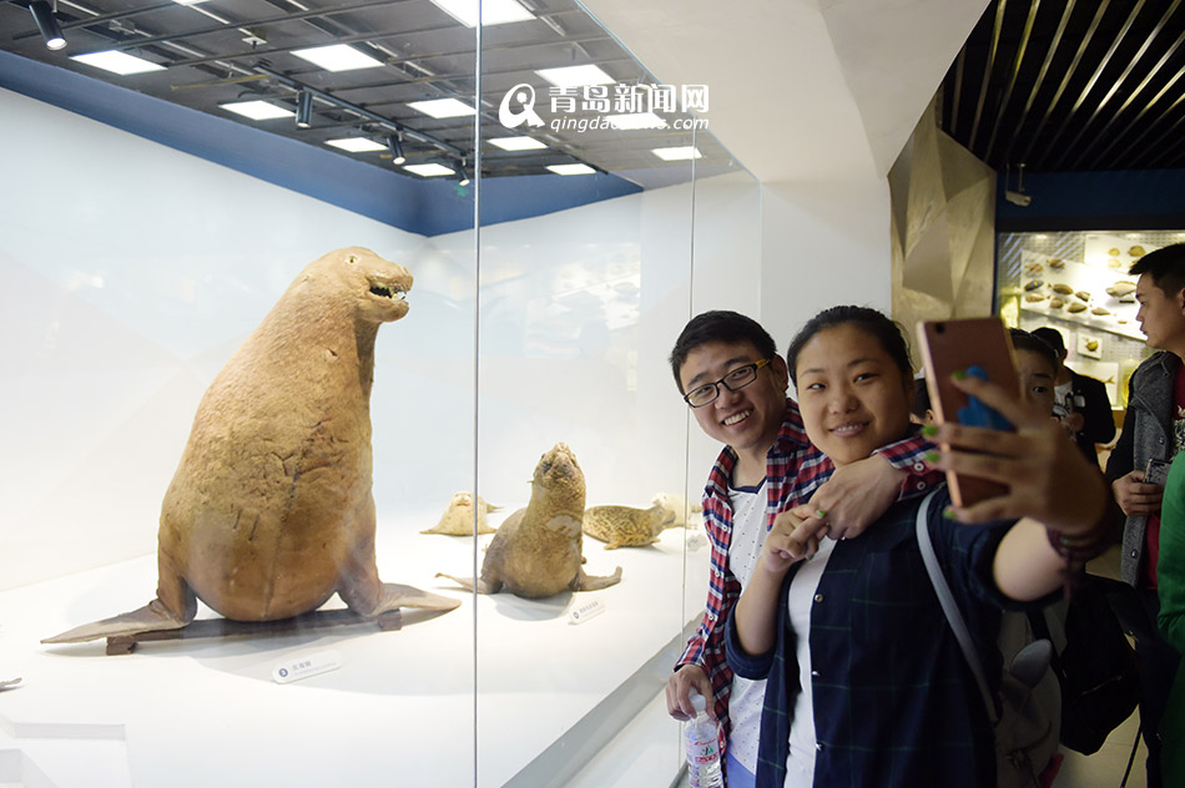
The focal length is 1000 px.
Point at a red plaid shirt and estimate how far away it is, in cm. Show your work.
Position in the image: (780, 495)
Endpoints: (677, 667), (914, 435)
Size in the image = sqrt((914 - 677)**2 + (667 - 435)**2) = 332 px
Actual size ~ 51.6 cm
Depth = focal length * actual size / size in the image = 1000 * 51.6 / 332 = 155.4 cm
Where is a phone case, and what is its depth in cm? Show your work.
Position in the image: (956, 403)
Endpoints: (963, 318), (973, 503)
Size in the image = sqrt((973 - 963)**2 + (503 - 318)**2) = 185 px
Actual size ~ 15.3 cm
Depth = focal length * actual size / size in the image = 1000 * 15.3 / 185 = 82.7 cm
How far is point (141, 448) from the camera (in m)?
1.522
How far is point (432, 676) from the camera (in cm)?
205.5
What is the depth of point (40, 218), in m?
1.398
